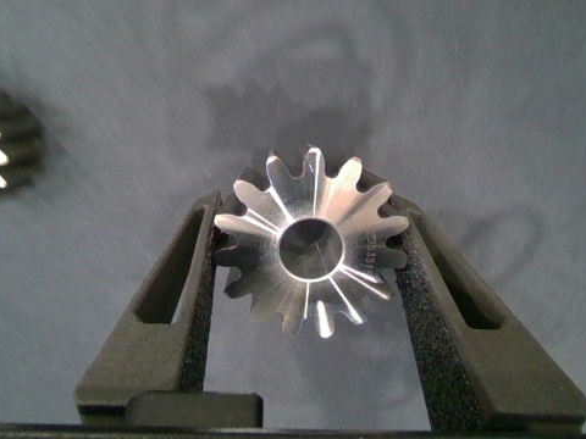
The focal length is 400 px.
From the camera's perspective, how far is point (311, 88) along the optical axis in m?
0.147

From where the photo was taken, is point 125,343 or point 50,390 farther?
point 50,390

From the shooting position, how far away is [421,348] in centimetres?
9.3

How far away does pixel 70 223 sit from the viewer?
0.157 m

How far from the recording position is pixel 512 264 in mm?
173

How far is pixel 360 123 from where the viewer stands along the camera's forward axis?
0.152 m

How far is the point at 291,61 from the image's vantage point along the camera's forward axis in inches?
5.67

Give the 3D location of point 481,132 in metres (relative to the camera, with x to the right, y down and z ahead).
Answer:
(0.072, -0.034, 0.156)

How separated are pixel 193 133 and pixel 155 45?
0.110 feet

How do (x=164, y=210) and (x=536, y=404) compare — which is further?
(x=164, y=210)

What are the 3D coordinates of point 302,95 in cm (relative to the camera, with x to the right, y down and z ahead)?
(0.3, -4.6, 14.7)

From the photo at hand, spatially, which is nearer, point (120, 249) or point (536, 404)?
point (536, 404)

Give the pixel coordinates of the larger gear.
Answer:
(310,238)

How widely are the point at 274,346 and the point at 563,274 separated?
12.9cm

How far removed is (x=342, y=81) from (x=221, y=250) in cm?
8.3

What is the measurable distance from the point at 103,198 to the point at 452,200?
140 millimetres

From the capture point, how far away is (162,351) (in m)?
0.069

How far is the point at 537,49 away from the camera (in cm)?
14.9
